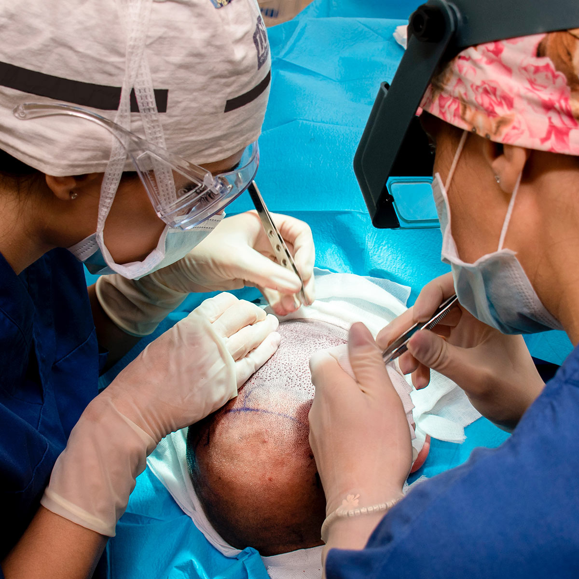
What is the real-world size of the clear safety goggles near (185,173) at its longest? Round it. Write numbers in words. seventeen centimetres
Could you tell me how long the white beaded bracelet is in the real world? Round it. Write numbers in words. six centimetres
Where along the depth axis is the clear safety goggles near (185,173), counting from the camera? Round it. Write numbers in words. fifty-four centimetres
